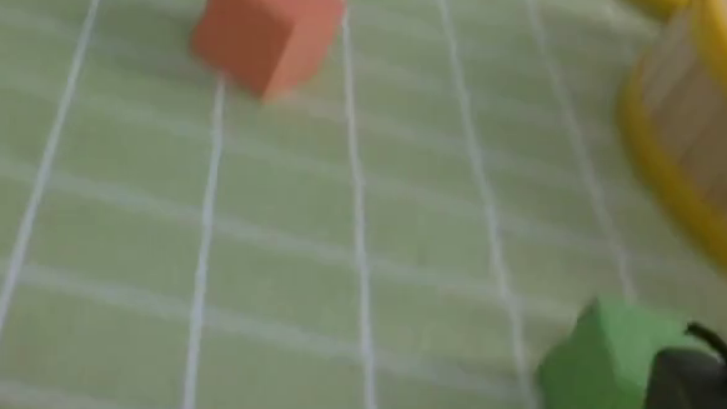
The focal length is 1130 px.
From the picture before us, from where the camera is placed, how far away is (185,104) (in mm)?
359

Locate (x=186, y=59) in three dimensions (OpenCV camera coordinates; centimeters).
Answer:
(-6.0, -5.0, 38.1)

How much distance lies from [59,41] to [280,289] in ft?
0.386

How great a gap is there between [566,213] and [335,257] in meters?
0.106

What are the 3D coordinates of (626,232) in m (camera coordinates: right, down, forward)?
(0.092, 0.009, 0.408)

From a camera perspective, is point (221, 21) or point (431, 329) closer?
point (431, 329)

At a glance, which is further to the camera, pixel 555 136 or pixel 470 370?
pixel 555 136

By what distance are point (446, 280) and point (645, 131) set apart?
0.473ft

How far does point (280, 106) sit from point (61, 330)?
13.6 centimetres

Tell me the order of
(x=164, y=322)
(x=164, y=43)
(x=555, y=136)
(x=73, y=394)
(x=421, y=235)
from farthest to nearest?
(x=555, y=136) > (x=164, y=43) > (x=421, y=235) > (x=164, y=322) > (x=73, y=394)

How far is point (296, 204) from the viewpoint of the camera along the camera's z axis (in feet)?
1.123

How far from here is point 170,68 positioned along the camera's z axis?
0.373m

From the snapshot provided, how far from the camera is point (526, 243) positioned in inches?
14.83

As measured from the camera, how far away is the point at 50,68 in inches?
13.62

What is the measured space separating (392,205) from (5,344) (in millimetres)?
143

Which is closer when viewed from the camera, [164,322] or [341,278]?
[164,322]

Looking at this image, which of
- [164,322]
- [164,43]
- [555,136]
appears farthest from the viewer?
[555,136]

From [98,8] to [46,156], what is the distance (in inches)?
3.51

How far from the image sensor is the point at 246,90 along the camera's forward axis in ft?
1.247

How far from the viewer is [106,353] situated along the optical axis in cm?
26.8

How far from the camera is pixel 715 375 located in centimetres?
11.1

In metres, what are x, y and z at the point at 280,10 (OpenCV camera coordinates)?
(-0.027, -0.063, 0.362)

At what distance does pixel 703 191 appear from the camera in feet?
1.367
